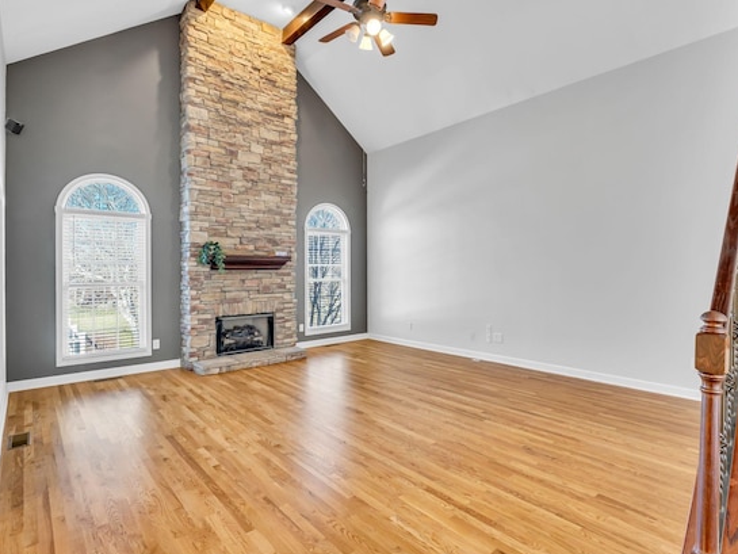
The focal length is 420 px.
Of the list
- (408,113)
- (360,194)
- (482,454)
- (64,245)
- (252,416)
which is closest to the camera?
(482,454)

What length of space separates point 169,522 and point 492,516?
1.72m

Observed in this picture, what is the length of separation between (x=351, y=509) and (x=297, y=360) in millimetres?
3980

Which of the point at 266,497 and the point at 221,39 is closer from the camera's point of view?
the point at 266,497

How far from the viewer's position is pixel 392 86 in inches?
255

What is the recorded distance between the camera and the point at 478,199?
6013mm

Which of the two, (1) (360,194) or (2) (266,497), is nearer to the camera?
(2) (266,497)

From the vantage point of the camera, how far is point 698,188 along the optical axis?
13.1ft

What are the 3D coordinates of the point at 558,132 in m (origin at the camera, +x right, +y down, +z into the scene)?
(2.34, -1.78, 5.10)

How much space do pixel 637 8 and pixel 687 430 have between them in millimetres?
3912

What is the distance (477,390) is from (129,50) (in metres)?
6.03

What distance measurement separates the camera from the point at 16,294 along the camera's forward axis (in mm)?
4874

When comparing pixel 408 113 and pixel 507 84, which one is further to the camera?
pixel 408 113

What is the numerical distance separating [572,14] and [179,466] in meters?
5.47

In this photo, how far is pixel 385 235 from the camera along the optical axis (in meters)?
7.69

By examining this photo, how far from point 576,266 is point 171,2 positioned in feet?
19.6

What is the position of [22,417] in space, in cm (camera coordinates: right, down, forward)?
(-313, 128, 398)

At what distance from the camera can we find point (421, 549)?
2007 mm

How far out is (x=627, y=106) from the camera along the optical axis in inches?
176

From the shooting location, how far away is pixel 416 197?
7037mm

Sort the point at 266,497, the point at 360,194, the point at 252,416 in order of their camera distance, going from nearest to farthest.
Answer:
1. the point at 266,497
2. the point at 252,416
3. the point at 360,194

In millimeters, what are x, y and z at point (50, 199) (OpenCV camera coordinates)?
(-3671, -891, 5079)

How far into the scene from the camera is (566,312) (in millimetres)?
5034
